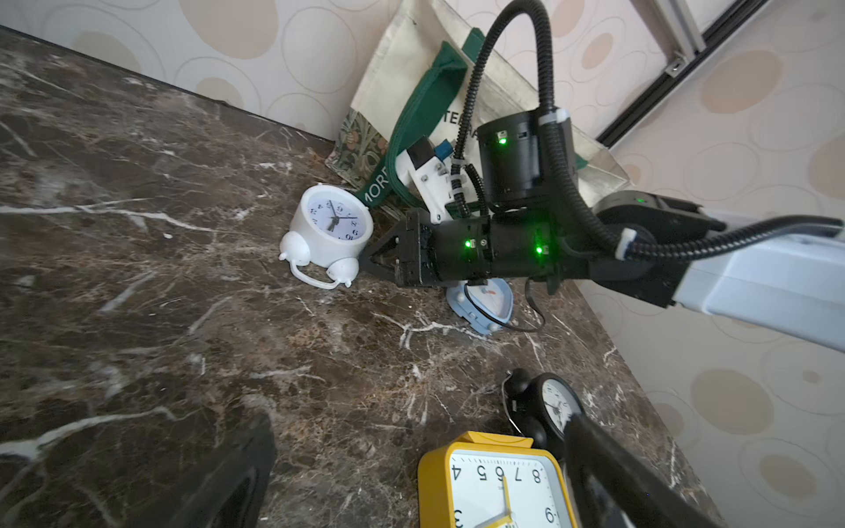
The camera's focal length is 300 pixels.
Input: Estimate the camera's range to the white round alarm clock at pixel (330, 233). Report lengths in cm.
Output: Approx. 33.1 centimeters
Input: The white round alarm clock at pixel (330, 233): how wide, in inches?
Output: Approx. 3.0 inches
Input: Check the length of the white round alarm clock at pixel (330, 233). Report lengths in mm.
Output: Approx. 112 millimeters
